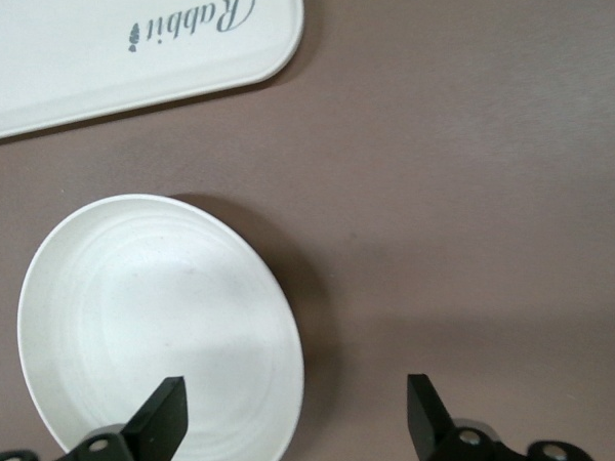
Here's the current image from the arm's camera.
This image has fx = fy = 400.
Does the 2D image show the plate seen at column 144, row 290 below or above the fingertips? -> Above.
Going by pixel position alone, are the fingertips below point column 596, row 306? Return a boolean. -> True.
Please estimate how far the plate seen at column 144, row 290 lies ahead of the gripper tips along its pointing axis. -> Roughly 0.098 metres.
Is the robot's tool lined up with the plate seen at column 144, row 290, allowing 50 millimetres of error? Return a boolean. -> False
